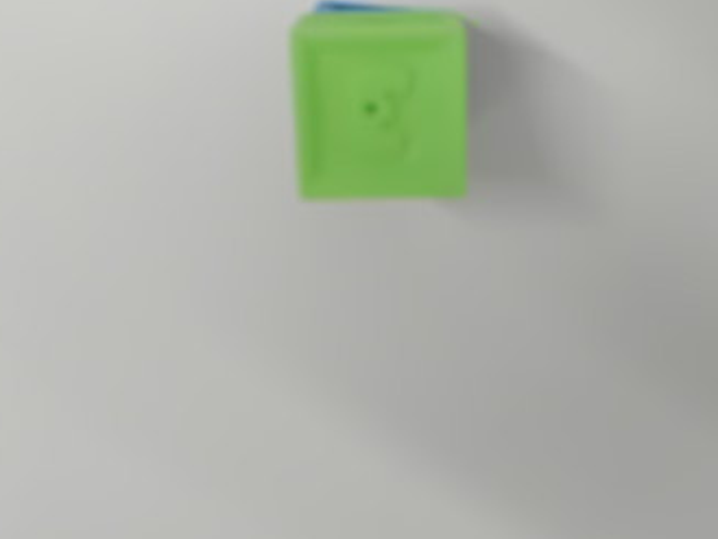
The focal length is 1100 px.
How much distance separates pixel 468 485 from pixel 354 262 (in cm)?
11.6

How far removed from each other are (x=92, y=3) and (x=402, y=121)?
0.16 metres

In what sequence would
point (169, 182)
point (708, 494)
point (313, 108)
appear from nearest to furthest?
point (313, 108)
point (169, 182)
point (708, 494)

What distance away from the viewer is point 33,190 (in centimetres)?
46.4

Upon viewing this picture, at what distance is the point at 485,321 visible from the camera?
0.47 m

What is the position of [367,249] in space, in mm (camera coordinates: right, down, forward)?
(4, -8, 466)

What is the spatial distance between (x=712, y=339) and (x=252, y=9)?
0.782 feet

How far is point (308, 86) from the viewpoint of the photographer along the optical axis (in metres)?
0.34

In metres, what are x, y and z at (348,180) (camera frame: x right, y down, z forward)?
(-0.003, -0.029, 0.352)

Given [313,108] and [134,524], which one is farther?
[134,524]

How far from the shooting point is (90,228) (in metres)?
0.47

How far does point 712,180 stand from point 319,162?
0.19 meters

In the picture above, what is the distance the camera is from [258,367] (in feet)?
1.59

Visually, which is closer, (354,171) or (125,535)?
(354,171)

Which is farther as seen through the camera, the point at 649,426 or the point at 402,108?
the point at 649,426

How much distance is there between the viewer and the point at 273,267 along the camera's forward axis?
470 mm

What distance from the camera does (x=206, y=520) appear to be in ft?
1.66

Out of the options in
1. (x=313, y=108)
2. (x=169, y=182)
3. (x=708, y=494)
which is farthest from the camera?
(x=708, y=494)

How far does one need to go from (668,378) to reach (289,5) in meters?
0.23

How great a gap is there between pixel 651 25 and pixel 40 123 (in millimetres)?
249

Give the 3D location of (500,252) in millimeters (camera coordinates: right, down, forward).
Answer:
(60, -7, 464)

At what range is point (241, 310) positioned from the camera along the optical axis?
1.562 feet

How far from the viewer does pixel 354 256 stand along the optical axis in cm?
46.7
